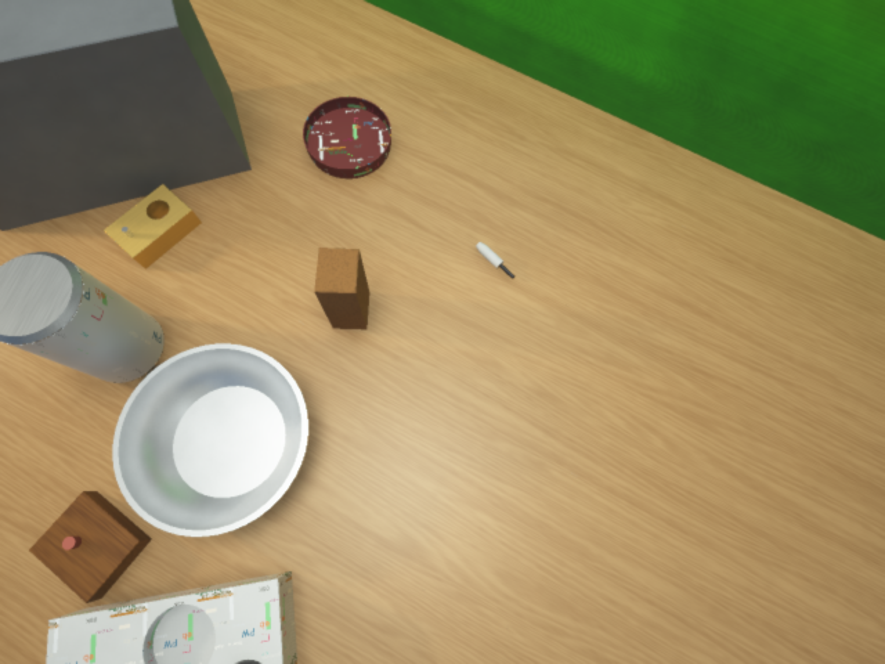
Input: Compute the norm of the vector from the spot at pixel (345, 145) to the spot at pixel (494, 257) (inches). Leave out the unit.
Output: 7.7
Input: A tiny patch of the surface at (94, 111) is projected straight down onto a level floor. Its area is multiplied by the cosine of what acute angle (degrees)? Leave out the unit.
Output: 90
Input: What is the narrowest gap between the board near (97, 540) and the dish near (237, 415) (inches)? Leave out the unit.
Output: 0.9
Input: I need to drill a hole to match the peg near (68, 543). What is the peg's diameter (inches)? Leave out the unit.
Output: 0.4
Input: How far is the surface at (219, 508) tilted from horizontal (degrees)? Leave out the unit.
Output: 42
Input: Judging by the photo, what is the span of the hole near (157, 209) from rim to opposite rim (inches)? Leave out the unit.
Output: 0.8
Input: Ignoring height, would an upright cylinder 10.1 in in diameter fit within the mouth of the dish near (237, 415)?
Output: No.
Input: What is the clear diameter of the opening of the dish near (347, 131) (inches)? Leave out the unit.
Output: 3.4
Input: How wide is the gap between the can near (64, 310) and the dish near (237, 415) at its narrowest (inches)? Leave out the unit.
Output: 0.9
